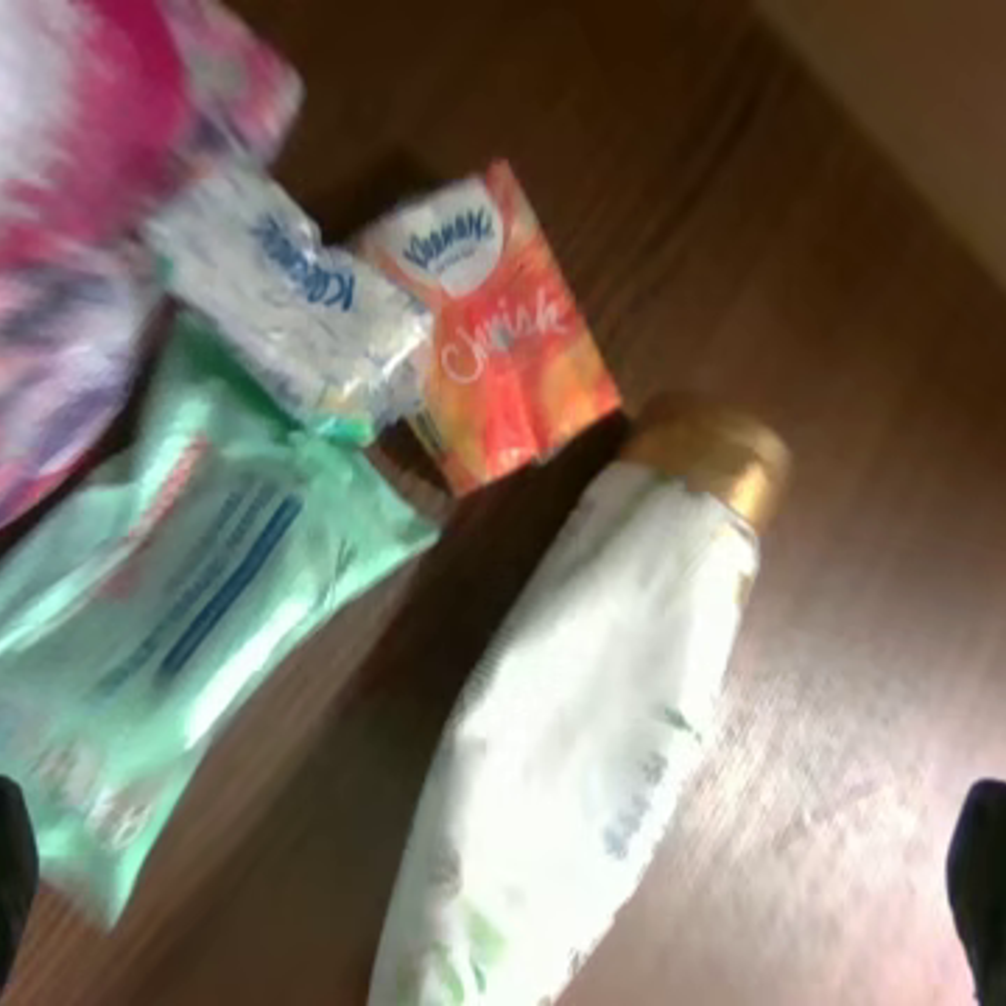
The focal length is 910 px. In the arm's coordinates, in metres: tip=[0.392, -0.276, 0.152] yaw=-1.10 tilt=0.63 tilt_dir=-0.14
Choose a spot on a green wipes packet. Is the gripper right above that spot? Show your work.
Green wipes packet: pixel (68, 683)
Going straight down, the gripper lands at: (253, 675)
Gap right in the picture: about -0.044 m
Gap up in the picture: about 0.004 m
Picture right, in the arm's axes = (cos(yaw), sin(yaw)) = (cos(-1.10), sin(-1.10)) = (0.454, -0.891)
Picture up, in the arm's axes = (-sin(yaw), cos(yaw)) = (0.891, 0.454)
Move = gap right * picture right + gap up * picture up = -0.044 * (0.454, -0.891) + 0.004 * (0.891, 0.454) = (-0.016, 0.041) m
Target = tip + move = (0.392, -0.276) + (-0.016, 0.041) = (0.376, -0.235) m
Distance to move = sqrt((-0.016)^2 + 0.041^2) = 0.044 m
Lined up (within 0.02 m)? 0.044 >= 0.02, so no
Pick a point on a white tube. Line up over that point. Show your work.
White tube: pixel (571, 753)
Going straight down, the gripper lands at: (253, 675)
Gap right in the picture: about 0.075 m
Gap up in the picture: about -0.019 m
Picture right, in the arm's axes = (cos(yaw), sin(yaw)) = (cos(-1.10), sin(-1.10)) = (0.454, -0.891)
Picture up, in the arm's axes = (-sin(yaw), cos(yaw)) = (0.891, 0.454)
Move = gap right * picture right + gap up * picture up = 0.075 * (0.454, -0.891) + (-0.019) * (0.891, 0.454) = (0.017, -0.075) m
Target = tip + move = (0.392, -0.276) + (0.017, -0.075) = (0.409, -0.351) m
Distance to move = sqrt(0.017^2 + (-0.075)^2) = 0.077 m
Lined up already (within 0.02 m)? 0.077 >= 0.02, so no
